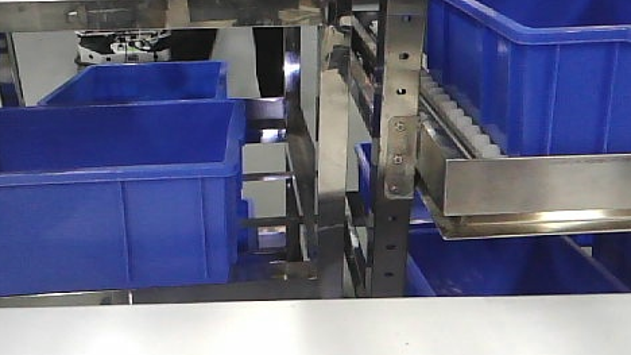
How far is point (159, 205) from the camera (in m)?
0.860
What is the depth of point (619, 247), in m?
1.471
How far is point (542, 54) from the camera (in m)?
0.737
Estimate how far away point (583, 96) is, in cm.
75.9
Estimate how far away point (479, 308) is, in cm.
78.9
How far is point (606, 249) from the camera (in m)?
1.513
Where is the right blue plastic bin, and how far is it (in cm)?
(571, 61), 74.1 cm
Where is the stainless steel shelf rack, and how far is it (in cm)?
(469, 192), 75.8 cm
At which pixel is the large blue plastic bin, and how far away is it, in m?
(74, 196), 0.850 m
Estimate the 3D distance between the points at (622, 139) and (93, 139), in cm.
84.1
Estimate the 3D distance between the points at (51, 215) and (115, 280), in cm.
12.1
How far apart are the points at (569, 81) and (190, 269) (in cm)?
53.3
